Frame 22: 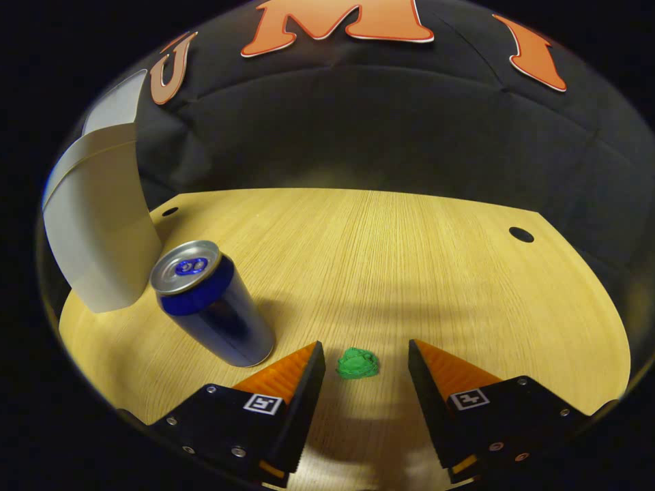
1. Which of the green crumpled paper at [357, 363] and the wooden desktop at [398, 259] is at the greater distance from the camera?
The wooden desktop.
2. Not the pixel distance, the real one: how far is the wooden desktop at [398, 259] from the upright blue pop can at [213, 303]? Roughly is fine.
22 cm.
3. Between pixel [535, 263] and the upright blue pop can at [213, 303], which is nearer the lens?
The upright blue pop can at [213, 303].
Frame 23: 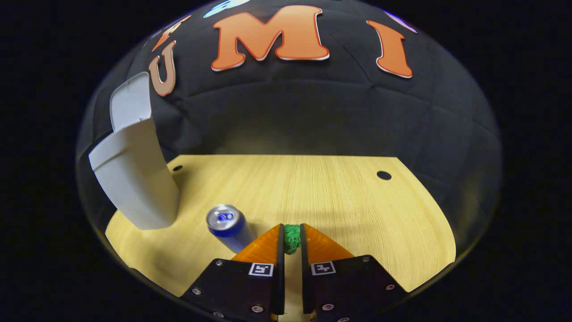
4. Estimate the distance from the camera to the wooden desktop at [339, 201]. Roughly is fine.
32 cm.
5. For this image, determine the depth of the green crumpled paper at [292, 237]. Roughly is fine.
12 cm.
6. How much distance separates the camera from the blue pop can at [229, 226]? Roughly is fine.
16 cm.
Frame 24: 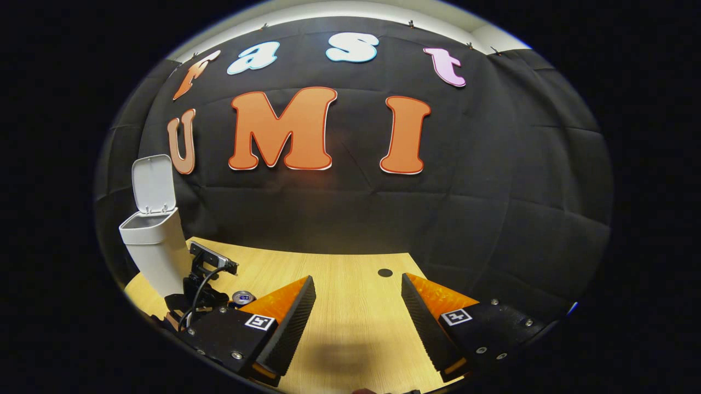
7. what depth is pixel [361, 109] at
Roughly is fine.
48 cm.
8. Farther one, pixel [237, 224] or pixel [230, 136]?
Pixel [237, 224].
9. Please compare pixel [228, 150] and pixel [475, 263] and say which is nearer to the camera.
Pixel [228, 150].
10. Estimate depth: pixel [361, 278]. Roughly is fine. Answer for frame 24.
54 cm.
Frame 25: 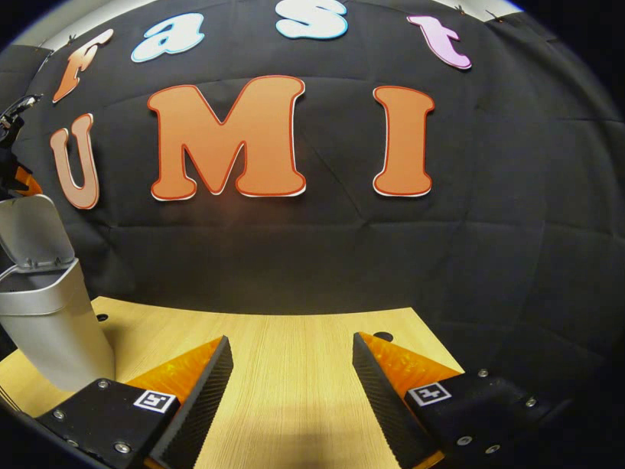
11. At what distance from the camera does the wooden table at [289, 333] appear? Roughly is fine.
58 cm.
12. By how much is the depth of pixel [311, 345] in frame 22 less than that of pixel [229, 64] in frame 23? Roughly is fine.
17 cm.
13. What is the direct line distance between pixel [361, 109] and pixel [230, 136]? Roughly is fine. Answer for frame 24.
45 cm.
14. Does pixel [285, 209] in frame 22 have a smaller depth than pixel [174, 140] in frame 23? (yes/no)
Yes.
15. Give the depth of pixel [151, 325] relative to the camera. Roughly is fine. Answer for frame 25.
52 cm.
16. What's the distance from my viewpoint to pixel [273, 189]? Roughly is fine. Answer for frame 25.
51 cm.
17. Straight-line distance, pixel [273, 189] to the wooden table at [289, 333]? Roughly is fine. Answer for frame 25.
40 cm.
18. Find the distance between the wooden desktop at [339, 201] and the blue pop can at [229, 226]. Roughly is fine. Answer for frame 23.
26 cm.
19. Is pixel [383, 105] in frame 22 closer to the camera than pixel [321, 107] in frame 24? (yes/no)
Yes.
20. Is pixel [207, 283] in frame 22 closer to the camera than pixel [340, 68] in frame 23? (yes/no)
Yes.
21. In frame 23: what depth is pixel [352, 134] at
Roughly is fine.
45 cm.
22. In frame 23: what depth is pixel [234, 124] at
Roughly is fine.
46 cm.
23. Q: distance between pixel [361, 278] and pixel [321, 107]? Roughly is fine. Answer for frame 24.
64 cm.
